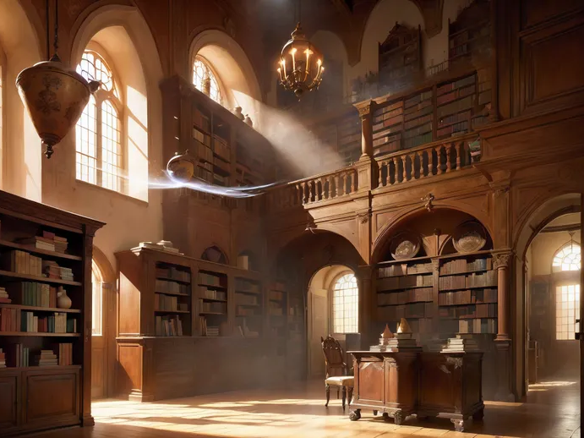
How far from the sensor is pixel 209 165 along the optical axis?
10.9m

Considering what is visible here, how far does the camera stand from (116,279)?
8561mm

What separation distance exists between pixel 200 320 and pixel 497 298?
4.80m

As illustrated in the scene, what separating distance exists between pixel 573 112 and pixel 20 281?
6.99 m

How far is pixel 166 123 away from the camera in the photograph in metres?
10.2

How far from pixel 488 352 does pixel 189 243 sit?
5.19 m

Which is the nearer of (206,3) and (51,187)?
(51,187)

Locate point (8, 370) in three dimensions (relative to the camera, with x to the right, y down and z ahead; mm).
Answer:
(-2585, 1381, 5146)

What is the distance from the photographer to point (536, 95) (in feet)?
26.7

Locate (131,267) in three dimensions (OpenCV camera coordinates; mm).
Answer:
(-2412, 730, 8482)

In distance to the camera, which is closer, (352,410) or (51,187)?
(352,410)

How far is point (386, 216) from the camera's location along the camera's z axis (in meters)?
9.96

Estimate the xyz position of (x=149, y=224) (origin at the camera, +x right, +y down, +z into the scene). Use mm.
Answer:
(-2442, 94, 9654)

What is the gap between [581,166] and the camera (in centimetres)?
760

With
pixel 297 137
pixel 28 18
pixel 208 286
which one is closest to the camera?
pixel 28 18

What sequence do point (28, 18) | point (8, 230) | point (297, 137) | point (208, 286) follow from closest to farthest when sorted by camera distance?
1. point (8, 230)
2. point (28, 18)
3. point (208, 286)
4. point (297, 137)

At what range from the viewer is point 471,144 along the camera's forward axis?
29.2 feet

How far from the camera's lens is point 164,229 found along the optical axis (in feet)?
32.8

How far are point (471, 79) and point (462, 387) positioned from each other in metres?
6.43

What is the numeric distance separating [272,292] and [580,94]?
679 cm

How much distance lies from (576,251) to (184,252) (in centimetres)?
958

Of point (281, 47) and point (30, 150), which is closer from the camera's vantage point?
point (30, 150)

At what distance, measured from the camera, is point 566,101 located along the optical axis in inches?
305
